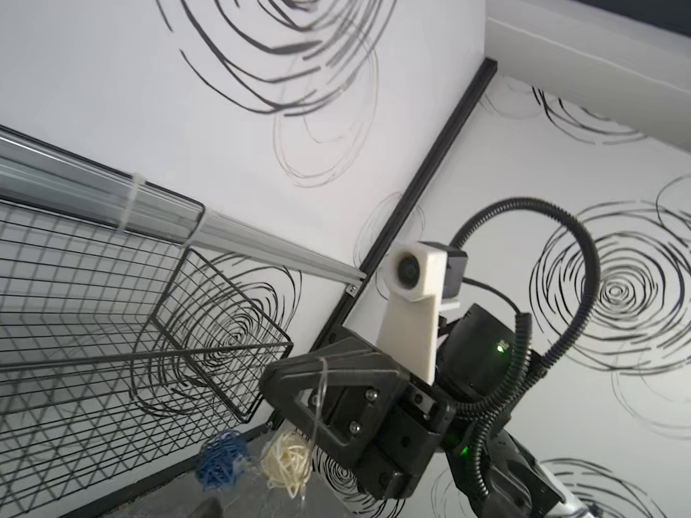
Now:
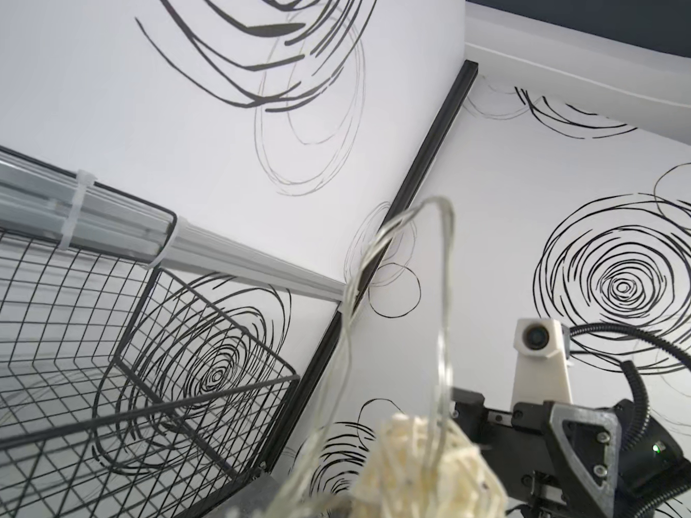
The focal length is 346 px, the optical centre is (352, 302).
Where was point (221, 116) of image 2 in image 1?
[243, 122]
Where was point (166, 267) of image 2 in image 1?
[195, 247]
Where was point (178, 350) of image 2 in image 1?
[201, 315]
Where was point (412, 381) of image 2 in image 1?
hidden
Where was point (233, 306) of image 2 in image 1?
[249, 281]
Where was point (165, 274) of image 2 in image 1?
[193, 253]
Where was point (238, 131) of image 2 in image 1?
[258, 133]
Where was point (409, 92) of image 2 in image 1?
[423, 92]
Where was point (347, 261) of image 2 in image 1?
[356, 246]
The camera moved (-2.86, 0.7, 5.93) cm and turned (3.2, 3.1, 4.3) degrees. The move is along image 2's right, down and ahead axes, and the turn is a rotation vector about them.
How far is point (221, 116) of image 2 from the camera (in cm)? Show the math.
In image 1: (243, 122)
Lens distortion: small, but non-square pixels can throw off triangulation
Depth ≈ 30.5 cm
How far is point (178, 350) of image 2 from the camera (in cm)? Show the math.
In image 1: (201, 315)
Lens distortion: small
Corrected for the turn = (201, 315) rotated by (-3.2, -3.1, -4.3) degrees = (180, 347)
Parallax in y = 347 − 350 = -3 px, too small to triangulate
Depth ≈ 41.2 cm
